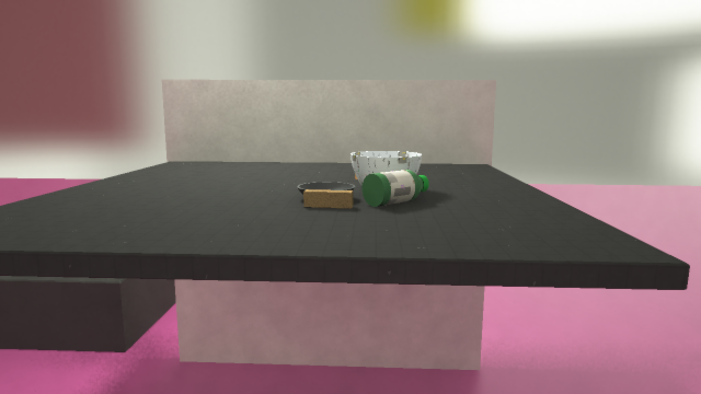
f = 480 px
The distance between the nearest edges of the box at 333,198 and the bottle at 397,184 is 2.5 centimeters.
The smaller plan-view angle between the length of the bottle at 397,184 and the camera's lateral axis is 39°.
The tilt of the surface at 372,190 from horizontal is 90°.
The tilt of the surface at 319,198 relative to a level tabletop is 90°.
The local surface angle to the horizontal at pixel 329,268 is 90°.
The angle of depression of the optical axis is 10°.
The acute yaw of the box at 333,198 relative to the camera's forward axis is 83°.
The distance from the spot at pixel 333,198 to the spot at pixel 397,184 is 10.6 centimeters.
